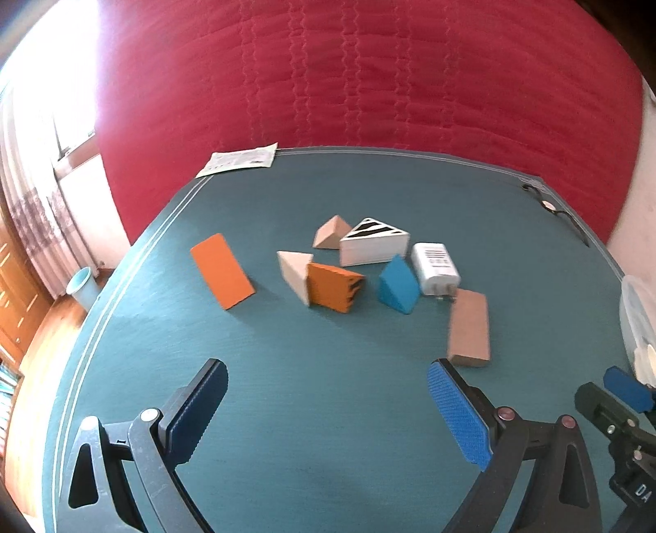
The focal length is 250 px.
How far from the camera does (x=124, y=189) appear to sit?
52.7 centimetres

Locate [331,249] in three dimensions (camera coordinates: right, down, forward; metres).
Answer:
(0.002, -0.036, 0.235)

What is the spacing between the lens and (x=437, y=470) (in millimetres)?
108

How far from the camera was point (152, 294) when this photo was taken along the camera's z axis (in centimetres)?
20.5

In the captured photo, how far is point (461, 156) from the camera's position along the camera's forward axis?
1.456 feet

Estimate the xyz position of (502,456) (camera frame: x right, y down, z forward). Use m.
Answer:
(0.047, 0.045, 0.045)

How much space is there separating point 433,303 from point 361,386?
9.0cm

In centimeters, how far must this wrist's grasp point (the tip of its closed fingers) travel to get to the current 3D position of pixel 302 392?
3.8

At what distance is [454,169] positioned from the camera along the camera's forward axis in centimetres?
38.5

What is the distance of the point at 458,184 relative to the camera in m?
0.340

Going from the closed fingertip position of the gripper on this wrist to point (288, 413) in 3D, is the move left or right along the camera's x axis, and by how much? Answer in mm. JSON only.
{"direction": "left", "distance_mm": 24}

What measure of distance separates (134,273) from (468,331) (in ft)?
1.088

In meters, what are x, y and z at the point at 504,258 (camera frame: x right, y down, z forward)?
(0.189, -0.032, 0.226)

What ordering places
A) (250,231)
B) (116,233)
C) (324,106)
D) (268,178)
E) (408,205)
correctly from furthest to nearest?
(116,233) → (324,106) → (268,178) → (408,205) → (250,231)

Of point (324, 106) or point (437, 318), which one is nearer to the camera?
point (437, 318)

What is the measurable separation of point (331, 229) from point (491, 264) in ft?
0.544

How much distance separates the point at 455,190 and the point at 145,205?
0.771 metres

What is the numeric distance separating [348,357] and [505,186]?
431 millimetres

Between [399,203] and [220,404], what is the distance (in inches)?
11.13

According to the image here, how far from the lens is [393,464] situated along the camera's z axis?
11.4 cm

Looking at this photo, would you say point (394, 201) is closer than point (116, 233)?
Yes

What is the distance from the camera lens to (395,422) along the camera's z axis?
0.131 m

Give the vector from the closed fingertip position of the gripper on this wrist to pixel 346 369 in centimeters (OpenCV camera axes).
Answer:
(1.1, 1.7, 2.6)

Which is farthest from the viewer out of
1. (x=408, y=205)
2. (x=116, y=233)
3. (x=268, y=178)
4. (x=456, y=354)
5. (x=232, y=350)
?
(x=116, y=233)

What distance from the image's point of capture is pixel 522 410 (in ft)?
0.401

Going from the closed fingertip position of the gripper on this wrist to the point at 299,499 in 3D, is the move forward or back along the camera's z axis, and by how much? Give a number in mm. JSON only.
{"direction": "back", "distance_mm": 30}
